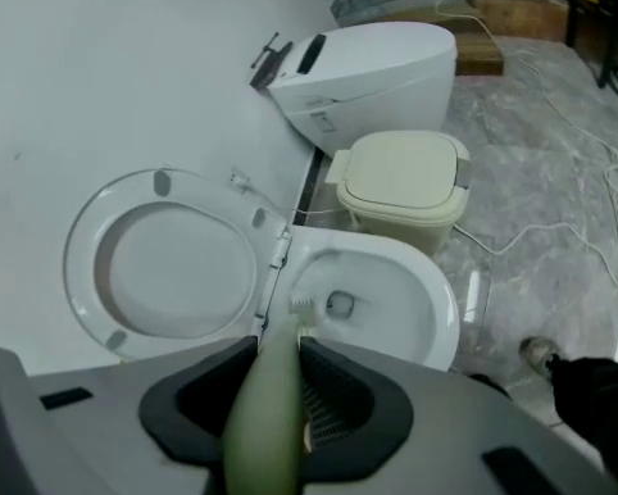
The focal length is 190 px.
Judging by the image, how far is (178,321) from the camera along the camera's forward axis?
300 millimetres

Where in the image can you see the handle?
(263, 431)

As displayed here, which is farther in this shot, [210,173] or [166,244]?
[210,173]

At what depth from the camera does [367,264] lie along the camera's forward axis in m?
0.463

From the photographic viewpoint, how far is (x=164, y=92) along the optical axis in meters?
0.361

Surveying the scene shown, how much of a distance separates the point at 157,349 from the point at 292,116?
2.781 ft

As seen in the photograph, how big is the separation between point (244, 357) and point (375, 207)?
381mm

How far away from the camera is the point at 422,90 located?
435 millimetres

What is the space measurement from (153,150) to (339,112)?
0.586 metres

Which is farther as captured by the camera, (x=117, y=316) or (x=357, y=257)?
(x=357, y=257)

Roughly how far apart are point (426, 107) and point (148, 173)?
2.418 feet

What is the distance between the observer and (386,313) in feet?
1.506

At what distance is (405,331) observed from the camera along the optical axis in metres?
0.392

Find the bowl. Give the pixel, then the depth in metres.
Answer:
(404, 296), 0.409 metres

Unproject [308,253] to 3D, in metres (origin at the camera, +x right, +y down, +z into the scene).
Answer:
(-0.001, 0.014, 0.464)

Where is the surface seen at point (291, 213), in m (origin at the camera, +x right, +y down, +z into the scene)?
(-0.078, -0.157, 0.882)

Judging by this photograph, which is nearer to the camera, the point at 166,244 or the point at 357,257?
the point at 166,244

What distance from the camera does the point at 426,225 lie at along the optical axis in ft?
1.178

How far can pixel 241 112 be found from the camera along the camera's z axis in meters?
0.581
